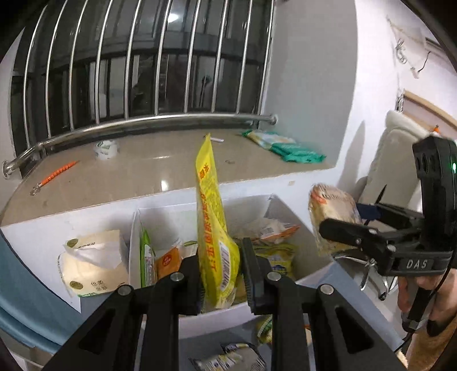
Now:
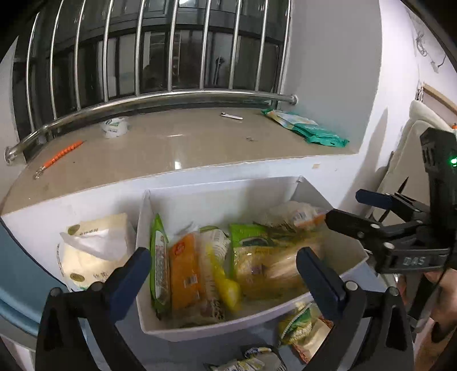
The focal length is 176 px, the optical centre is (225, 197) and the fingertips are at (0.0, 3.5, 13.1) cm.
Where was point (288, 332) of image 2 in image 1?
[264, 331]
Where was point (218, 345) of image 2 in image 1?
[203, 343]
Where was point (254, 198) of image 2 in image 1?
[231, 215]
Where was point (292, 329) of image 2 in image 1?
[268, 328]
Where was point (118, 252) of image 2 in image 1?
[113, 263]
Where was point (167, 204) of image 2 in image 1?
[155, 221]
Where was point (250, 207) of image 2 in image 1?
[228, 224]
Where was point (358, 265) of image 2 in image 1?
[319, 270]
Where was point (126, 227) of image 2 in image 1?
[120, 241]
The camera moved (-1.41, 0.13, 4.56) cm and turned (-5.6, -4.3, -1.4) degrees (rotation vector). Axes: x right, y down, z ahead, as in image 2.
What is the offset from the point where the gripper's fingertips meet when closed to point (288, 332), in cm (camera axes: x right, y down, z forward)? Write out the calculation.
Same point in image 1: (264, 331)
Lens distortion: too large to triangulate
Estimated depth ~ 17.8 cm
Right of the camera ~ 8.6 cm
Down from the camera ~ 18.6 cm
Offset = (right, down, depth) - fingertips = (8.6, 18.6, 17.8) - (0.0, 3.5, 13.1) = (8.6, 15.1, 4.7) cm
If I closed now, would that point be between the fingertips? no
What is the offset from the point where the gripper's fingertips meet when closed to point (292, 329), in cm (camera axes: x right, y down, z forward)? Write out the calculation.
Same point in image 1: (268, 328)
Lens distortion: too large to triangulate
Estimated depth ~ 17.8 cm
Right of the camera ~ 9.2 cm
Down from the camera ~ 18.1 cm
Offset = (right, down, depth) - fingertips = (9.2, 18.1, 17.8) - (0.0, 3.5, 13.1) = (9.2, 14.6, 4.7) cm
If I closed now, would that point be between the fingertips? no
